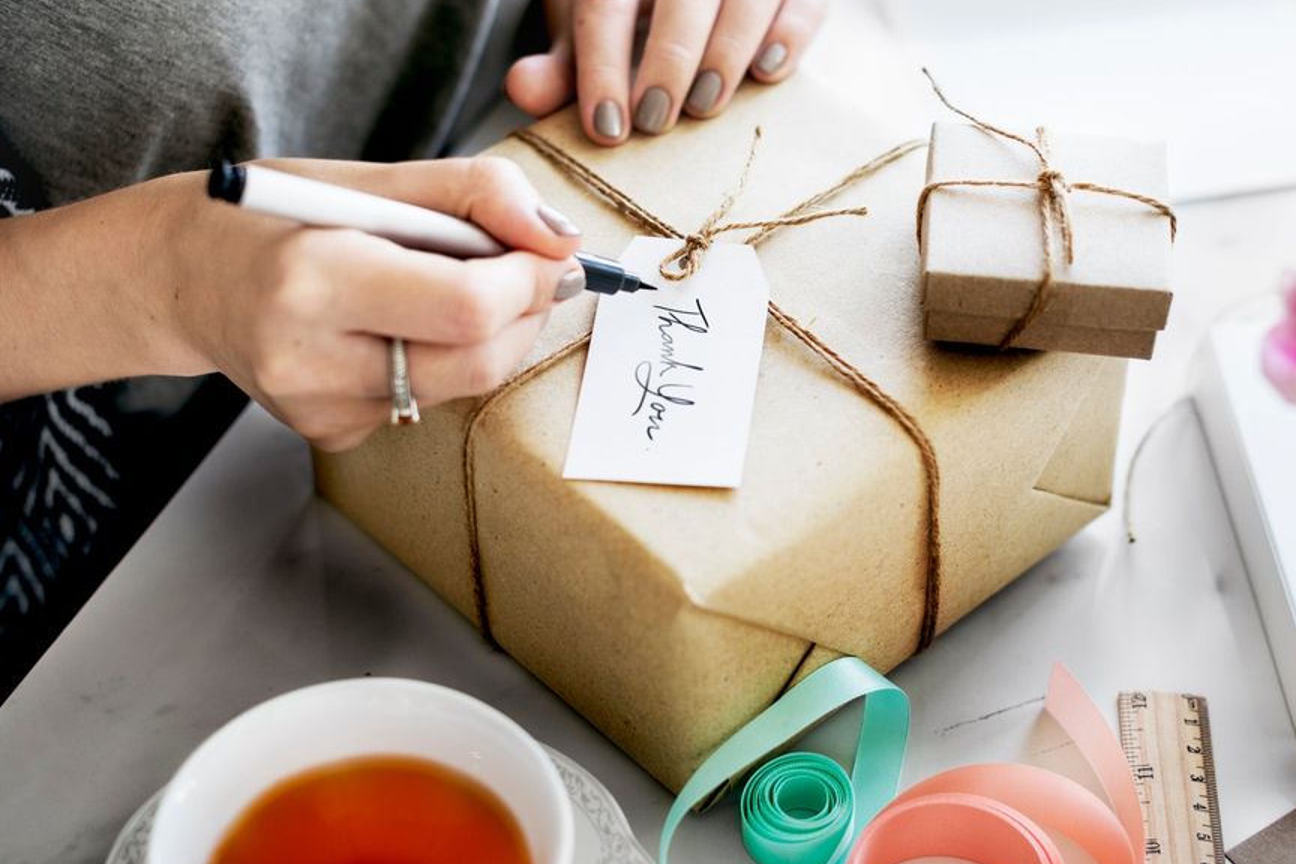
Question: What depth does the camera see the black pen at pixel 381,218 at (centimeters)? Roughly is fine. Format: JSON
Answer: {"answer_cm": 60}

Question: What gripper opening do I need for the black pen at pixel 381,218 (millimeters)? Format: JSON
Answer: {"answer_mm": 10}

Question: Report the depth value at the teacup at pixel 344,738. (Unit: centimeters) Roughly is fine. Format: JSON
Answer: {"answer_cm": 58}

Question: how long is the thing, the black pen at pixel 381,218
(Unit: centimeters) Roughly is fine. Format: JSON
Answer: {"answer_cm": 12}

